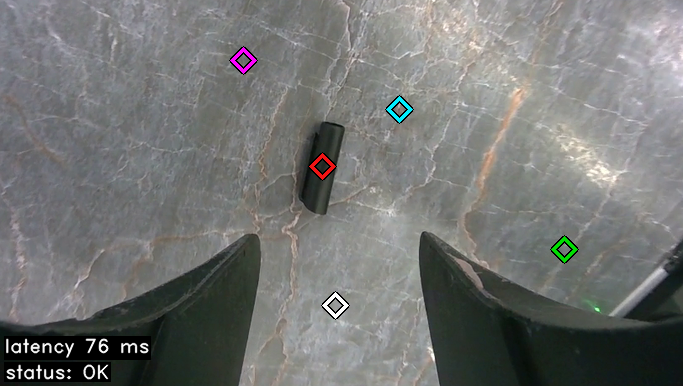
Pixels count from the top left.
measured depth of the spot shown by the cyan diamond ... 170mm
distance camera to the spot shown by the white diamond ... 203mm
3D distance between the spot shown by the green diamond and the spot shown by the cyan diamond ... 139mm
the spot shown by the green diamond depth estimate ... 218mm
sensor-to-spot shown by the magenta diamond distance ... 151mm
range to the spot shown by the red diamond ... 163mm
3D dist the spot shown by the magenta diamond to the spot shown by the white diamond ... 134mm
